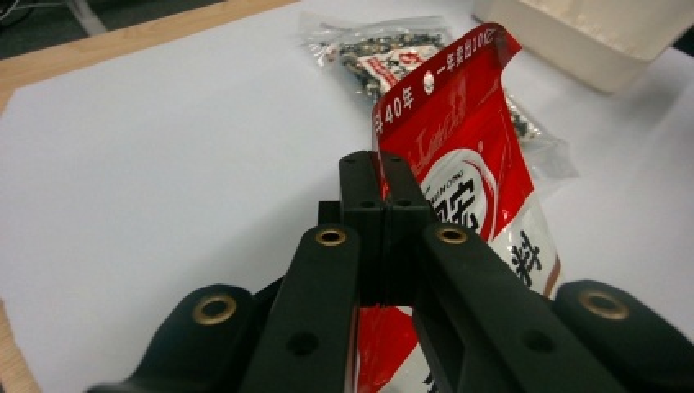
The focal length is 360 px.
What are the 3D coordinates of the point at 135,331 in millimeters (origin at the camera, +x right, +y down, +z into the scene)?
(-123, 78, 204)

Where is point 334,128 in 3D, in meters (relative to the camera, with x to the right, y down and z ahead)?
(-0.011, -0.062, 0.322)

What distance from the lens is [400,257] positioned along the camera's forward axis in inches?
3.45

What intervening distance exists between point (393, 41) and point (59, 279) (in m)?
0.365

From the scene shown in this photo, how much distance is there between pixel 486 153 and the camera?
0.481 feet

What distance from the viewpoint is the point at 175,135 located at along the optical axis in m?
0.293

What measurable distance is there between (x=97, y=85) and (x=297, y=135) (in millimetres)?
184

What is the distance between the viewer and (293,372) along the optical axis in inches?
1.86

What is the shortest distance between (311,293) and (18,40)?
188.3 centimetres

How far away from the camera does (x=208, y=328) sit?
57 mm

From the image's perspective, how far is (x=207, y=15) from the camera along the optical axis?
1.349 ft

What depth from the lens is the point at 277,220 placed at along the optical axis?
25.9 centimetres

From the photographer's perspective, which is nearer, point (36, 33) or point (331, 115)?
point (331, 115)

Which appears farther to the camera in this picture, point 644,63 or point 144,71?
point 644,63

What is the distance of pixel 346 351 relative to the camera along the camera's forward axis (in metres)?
0.051

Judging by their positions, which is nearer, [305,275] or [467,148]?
[305,275]

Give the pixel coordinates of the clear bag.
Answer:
(385, 49)

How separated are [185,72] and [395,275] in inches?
13.02
